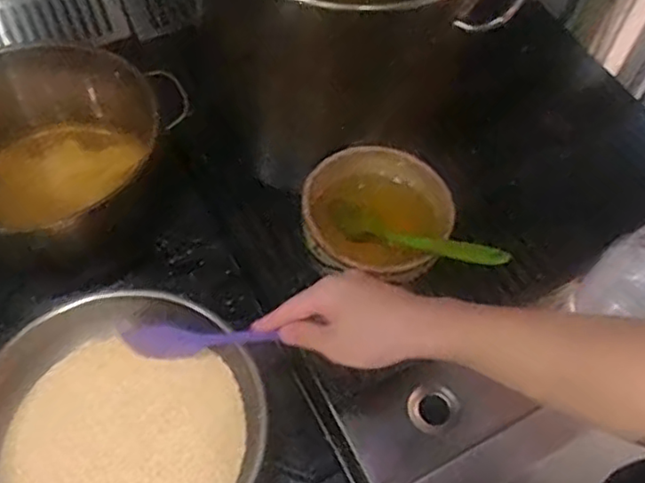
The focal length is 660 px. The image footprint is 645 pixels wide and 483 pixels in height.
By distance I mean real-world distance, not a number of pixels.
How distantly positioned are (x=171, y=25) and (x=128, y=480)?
55.3 cm

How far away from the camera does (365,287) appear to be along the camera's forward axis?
541 millimetres

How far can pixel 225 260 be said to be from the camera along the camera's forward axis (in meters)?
0.759

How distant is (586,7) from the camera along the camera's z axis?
1.051 meters

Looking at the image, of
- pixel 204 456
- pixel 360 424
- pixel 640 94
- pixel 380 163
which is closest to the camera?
pixel 204 456

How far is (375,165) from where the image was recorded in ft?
2.311

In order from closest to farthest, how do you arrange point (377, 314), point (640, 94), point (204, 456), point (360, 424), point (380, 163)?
point (377, 314), point (204, 456), point (380, 163), point (360, 424), point (640, 94)

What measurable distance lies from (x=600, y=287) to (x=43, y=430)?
0.595m

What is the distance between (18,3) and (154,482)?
59.3 cm

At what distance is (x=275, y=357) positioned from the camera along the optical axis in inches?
26.69

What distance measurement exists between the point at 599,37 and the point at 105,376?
914mm

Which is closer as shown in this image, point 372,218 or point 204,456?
point 204,456

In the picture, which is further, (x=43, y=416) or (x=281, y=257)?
(x=281, y=257)

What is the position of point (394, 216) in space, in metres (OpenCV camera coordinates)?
(0.079, -0.028, 0.718)

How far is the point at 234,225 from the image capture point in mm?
754

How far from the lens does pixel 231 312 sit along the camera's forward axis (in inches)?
29.64

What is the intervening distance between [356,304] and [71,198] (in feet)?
1.450

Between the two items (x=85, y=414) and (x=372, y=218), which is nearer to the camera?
(x=85, y=414)

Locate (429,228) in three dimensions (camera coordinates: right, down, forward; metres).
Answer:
(0.117, -0.014, 0.718)

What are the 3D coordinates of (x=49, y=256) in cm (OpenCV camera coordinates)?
(-29.7, 1.6, 71.6)

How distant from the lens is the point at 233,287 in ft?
2.492

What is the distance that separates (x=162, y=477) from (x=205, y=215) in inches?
11.62

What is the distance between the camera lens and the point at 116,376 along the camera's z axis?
647 millimetres
